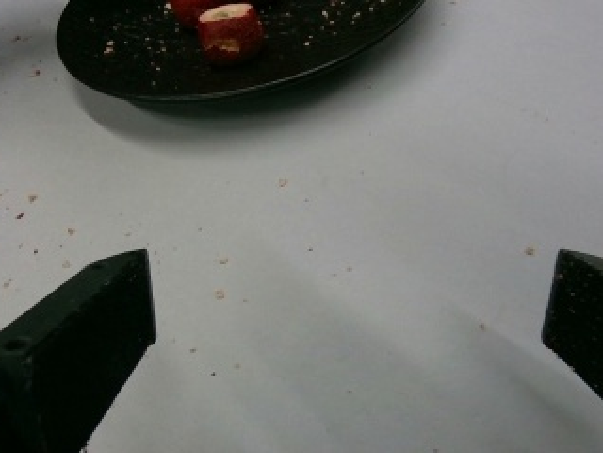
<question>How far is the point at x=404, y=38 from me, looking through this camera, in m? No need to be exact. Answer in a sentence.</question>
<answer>Its depth is about 0.21 m.</answer>
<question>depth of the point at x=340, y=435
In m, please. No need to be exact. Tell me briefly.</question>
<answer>Depth: 0.11 m.</answer>
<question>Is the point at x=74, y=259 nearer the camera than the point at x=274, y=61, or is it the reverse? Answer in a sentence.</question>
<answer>The point at x=74, y=259 sits closer.</answer>
